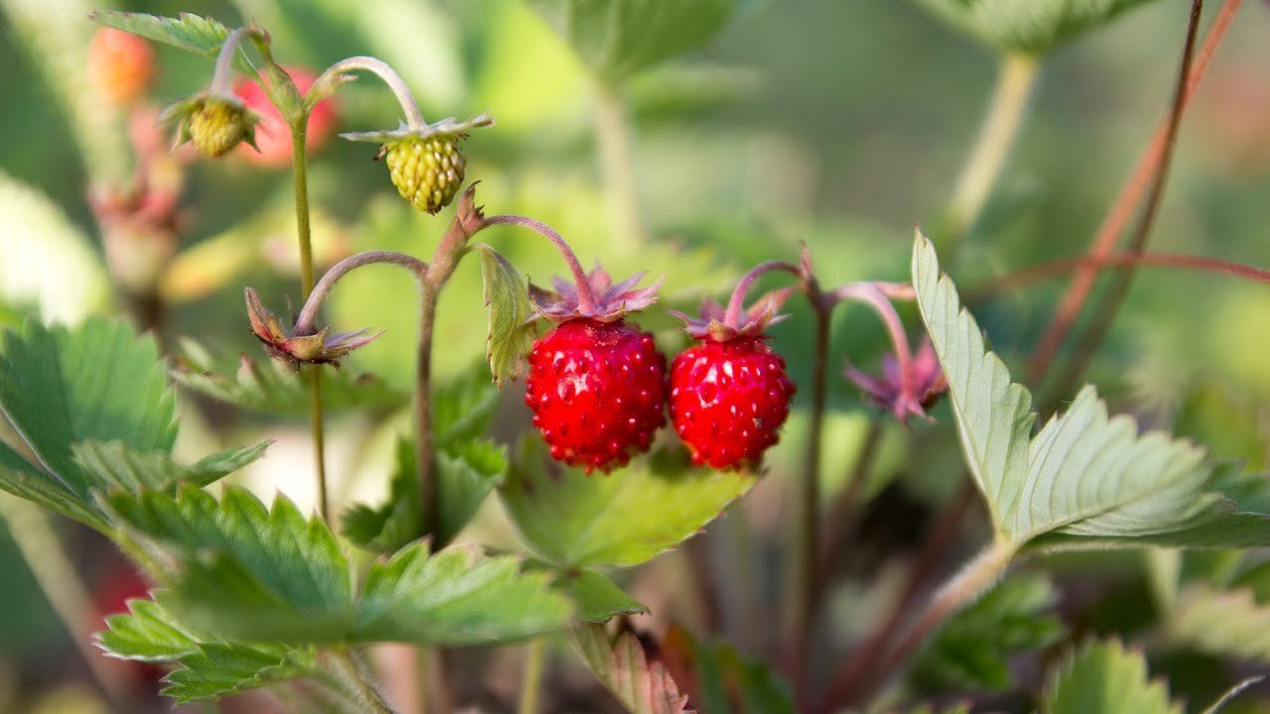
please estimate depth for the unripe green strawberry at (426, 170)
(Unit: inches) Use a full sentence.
The unripe green strawberry at (426, 170) lies at roughly 4.6 inches from the camera.

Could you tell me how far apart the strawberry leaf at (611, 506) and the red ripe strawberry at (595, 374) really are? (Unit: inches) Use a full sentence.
The straight-line distance between the strawberry leaf at (611, 506) and the red ripe strawberry at (595, 374) is 0.7 inches.

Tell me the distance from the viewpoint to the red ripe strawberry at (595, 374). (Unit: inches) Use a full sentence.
By my estimate, the red ripe strawberry at (595, 374) is 4.9 inches from the camera.

